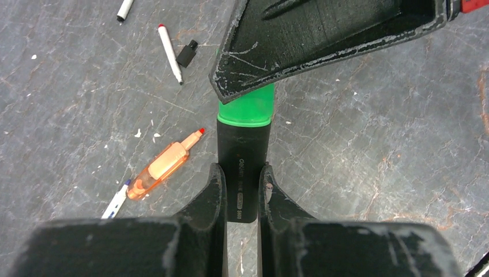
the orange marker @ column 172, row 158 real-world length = 12 cm
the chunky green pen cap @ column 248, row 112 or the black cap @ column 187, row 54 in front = The chunky green pen cap
